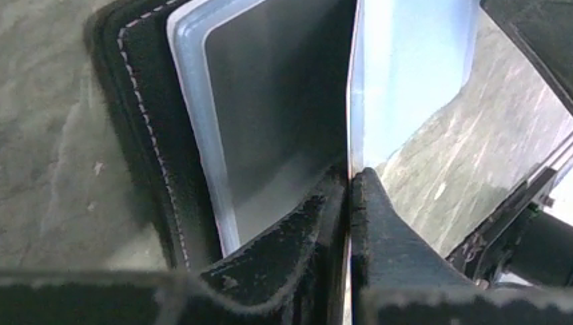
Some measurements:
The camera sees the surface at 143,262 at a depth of 15.1 cm.
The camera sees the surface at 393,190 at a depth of 25.7 cm.
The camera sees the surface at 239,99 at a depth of 14.2 cm.
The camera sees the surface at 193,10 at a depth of 11.8 cm.
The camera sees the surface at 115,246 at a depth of 14.1 cm.
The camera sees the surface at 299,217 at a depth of 10.8 cm.
